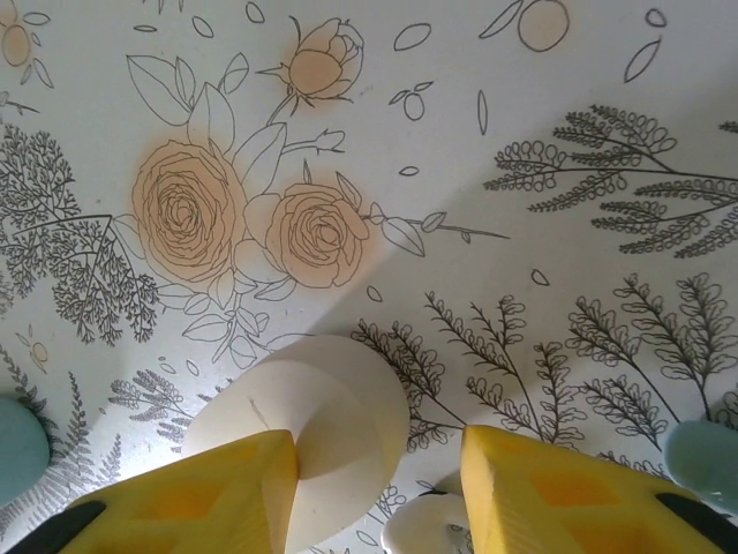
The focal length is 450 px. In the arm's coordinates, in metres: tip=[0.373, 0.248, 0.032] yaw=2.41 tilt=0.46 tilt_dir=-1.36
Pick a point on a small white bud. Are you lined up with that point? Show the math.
Small white bud: pixel (418, 528)
Where the gripper would land: (381, 443)
Gap right in the picture ≈ 0.006 m
Gap up in the picture ≈ -0.027 m
Picture right, in the arm's axes = (cos(yaw), sin(yaw)) = (cos(2.41), sin(2.41)) = (-0.744, 0.668)
Picture up, in the arm's axes = (-sin(yaw), cos(yaw)) = (-0.668, -0.744)
Move = gap right · picture right + gap up · picture up = 0.006 · (-0.744, 0.668) + (-0.027) · (-0.668, -0.744) = (0.014, 0.024) m
Target = tip + move = (0.373, 0.248) + (0.014, 0.024) = (0.387, 0.272) m
Length of the move = √(0.014² + 0.024²) = 0.028 m
Lined up (within 0.02 m)? 0.028 ≥ 0.02, so no
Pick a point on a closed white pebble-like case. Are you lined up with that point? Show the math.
Closed white pebble-like case: pixel (329, 417)
Where the gripper would land: (381, 443)
Gap right in the picture ≈ -0.012 m
Gap up in the picture ≈ 0.004 m
Picture right, in the arm's axes = (cos(yaw), sin(yaw)) = (cos(2.41), sin(2.41)) = (-0.744, 0.668)
Picture up, in the arm's axes = (-sin(yaw), cos(yaw)) = (-0.668, -0.744)
Move = gap right · picture right + gap up · picture up = -0.012 · (-0.744, 0.668) + 0.004 · (-0.668, -0.744) = (0.006, -0.011) m
Target = tip + move = (0.373, 0.248) + (0.006, -0.011) = (0.379, 0.237) m
Length of the move = √(0.006² + (-0.011)²) = 0.013 m
Lined up (within 0.02 m)? 0.013 < 0.02, so yes
